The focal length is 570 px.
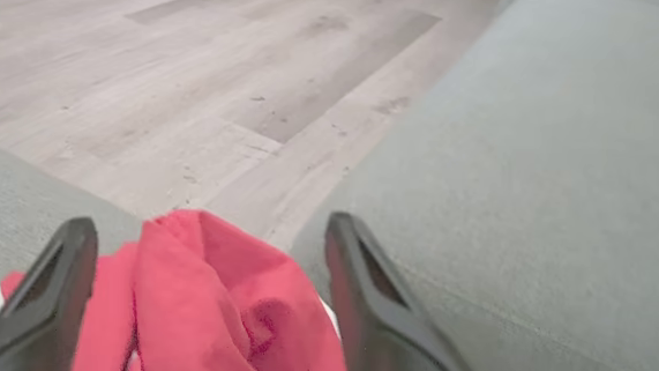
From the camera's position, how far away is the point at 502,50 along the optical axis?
2.795 feet

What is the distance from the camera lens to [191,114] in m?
1.205

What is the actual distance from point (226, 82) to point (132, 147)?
1.283ft

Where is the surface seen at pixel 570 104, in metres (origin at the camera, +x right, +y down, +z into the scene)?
(0.249, -0.086, 0.668)

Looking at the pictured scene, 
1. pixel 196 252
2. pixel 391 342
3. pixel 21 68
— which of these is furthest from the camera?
pixel 21 68

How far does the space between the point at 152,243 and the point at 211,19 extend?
1622 mm

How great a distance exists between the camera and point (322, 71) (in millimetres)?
1557

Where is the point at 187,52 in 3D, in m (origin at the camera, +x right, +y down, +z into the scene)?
(-0.375, -0.357, 1.477)

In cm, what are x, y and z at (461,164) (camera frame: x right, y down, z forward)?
(11.1, -1.8, 53.0)

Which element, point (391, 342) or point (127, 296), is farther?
point (127, 296)

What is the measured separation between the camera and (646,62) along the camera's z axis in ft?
2.802

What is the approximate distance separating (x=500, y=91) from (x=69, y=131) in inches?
31.07

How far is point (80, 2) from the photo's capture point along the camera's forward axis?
1635 mm

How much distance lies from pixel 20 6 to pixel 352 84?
3.233 ft

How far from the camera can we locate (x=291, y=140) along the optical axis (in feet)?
3.976

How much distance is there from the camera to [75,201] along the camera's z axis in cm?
36.3

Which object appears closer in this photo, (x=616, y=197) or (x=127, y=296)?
(x=127, y=296)

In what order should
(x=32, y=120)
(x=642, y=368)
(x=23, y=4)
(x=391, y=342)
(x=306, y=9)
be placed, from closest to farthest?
(x=391, y=342)
(x=642, y=368)
(x=32, y=120)
(x=23, y=4)
(x=306, y=9)

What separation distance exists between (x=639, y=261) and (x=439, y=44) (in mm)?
1545

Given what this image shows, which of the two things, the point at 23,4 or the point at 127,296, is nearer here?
the point at 127,296

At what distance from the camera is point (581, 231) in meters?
0.474

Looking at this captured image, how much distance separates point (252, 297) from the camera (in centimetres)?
24.3

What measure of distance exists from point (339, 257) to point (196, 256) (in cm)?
13.6
